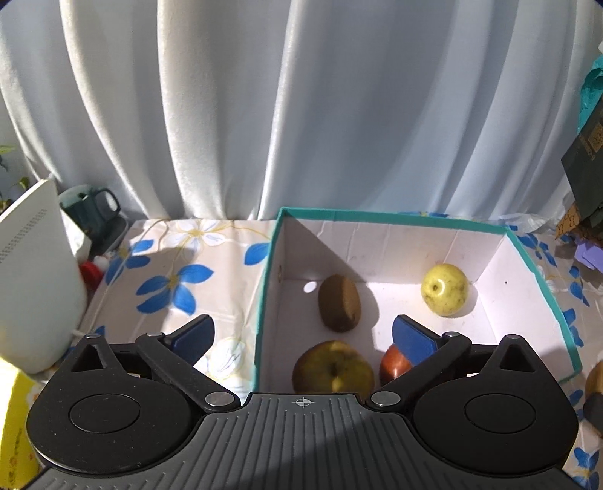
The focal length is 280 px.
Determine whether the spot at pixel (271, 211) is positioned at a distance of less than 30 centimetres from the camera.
no

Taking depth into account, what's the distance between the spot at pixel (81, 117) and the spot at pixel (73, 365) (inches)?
approximately 17.2 inches

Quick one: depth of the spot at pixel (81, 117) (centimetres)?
approximately 30.2 centimetres

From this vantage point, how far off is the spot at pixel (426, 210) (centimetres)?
approximately 48.4 centimetres

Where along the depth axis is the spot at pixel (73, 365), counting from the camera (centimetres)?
approximately 6.0 centimetres

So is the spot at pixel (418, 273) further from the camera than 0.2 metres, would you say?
yes

